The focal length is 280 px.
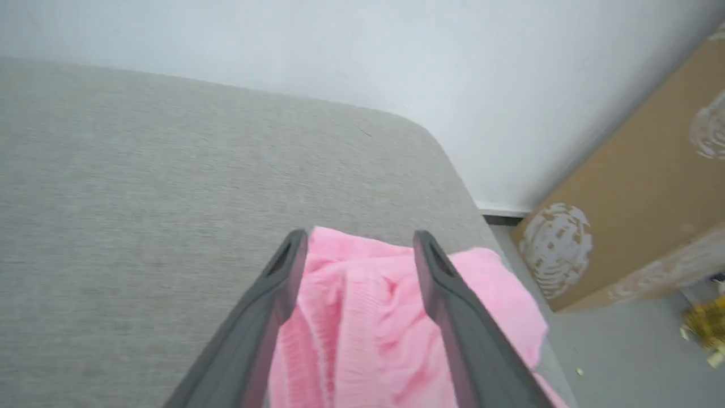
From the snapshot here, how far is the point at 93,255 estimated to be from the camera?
161 millimetres

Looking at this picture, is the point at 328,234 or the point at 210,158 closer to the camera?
the point at 328,234

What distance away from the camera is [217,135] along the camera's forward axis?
10.81 inches

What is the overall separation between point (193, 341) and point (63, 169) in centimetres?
16.9

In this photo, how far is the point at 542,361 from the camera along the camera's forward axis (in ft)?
0.697

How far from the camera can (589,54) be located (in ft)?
1.658

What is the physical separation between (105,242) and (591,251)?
86.4cm

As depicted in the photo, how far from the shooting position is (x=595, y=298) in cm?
67.4

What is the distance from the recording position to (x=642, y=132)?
56.2cm

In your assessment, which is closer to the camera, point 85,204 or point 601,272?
point 85,204

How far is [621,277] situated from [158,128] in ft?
2.823

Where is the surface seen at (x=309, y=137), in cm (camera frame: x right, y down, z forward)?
(-5.9, -7.6, 32.0)

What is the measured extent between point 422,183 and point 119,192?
278mm

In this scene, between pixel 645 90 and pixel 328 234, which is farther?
pixel 645 90

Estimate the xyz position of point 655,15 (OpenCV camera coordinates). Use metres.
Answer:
(0.528, -0.339, 0.458)

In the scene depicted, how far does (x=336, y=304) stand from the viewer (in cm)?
17.2

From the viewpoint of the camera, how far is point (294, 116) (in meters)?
0.350

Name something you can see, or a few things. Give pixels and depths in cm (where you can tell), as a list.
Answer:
- brown cardboard box (639, 199): 56.4 cm
- floor (623, 352): 64.4 cm
- garment (352, 317)
